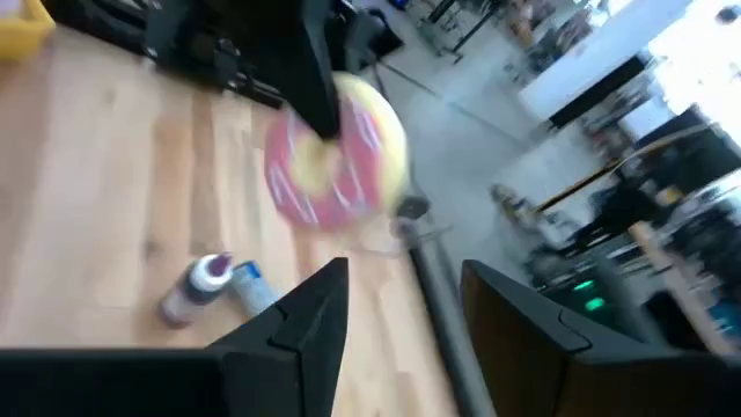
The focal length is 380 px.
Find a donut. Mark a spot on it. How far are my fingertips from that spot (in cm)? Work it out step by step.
Where the fingertips would meet: at (407, 274), depth ≈ 10.9 cm
Donut: at (336, 180), depth ≈ 18.8 cm
Ahead = object depth − fingertip depth = 18.8 − 10.9 = 7.9 cm
Right of the fingertips ≈ -2.8 cm
Down from the fingertips ≈ -3.4 cm
Total distance = √(ahead² + right² + down²) = √(7.9² + (-2.8)² + (-3.4)²) = 9.0 cm
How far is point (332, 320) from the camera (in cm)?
8.3
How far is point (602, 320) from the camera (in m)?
2.49
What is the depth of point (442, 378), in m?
0.54
